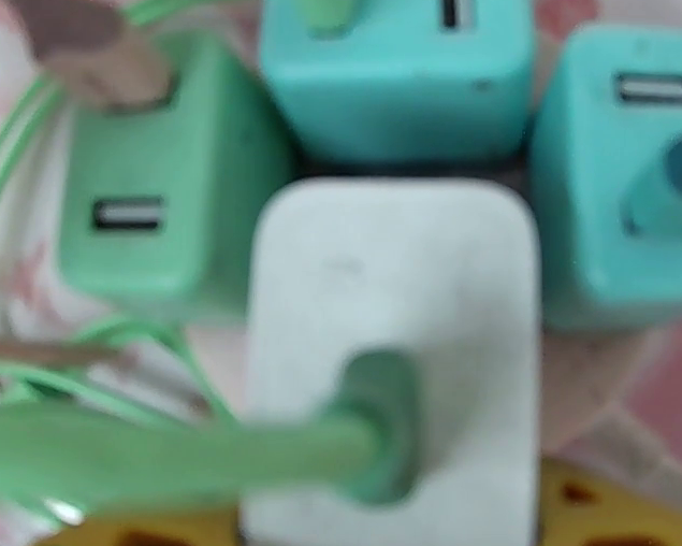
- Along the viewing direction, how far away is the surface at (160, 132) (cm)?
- 9.6 centimeters
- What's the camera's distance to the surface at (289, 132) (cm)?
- 12.3 centimeters
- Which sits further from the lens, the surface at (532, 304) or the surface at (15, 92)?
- the surface at (15, 92)
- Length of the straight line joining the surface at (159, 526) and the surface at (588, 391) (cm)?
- 7.7 centimeters
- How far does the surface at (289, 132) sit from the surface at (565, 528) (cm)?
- 8.0 centimeters
